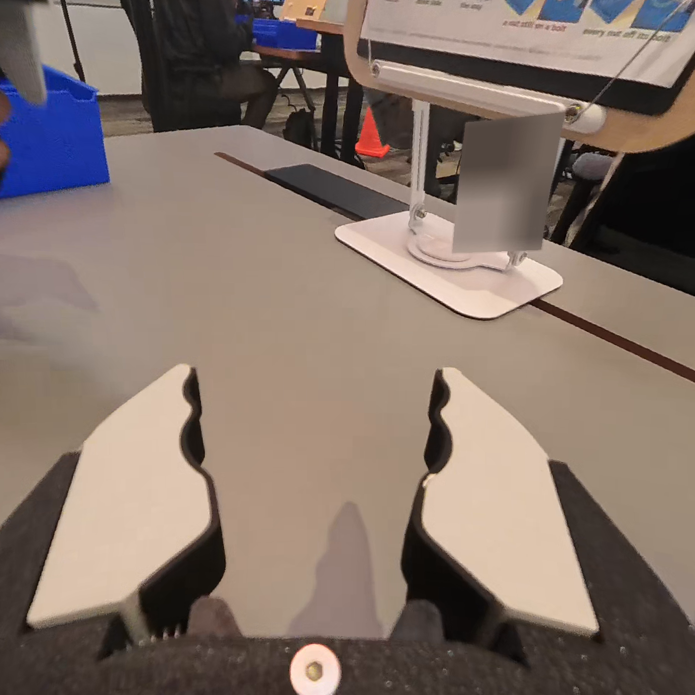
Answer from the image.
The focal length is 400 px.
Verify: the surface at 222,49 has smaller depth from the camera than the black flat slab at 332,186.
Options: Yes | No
No
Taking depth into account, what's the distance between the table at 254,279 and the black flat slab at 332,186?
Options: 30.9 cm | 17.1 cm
30.9 cm
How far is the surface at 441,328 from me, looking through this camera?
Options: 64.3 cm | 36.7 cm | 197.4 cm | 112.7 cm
36.7 cm
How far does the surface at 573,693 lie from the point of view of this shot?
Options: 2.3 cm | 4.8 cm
4.8 cm
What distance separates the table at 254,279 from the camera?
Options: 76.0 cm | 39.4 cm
39.4 cm
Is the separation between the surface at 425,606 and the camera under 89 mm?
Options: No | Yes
Yes
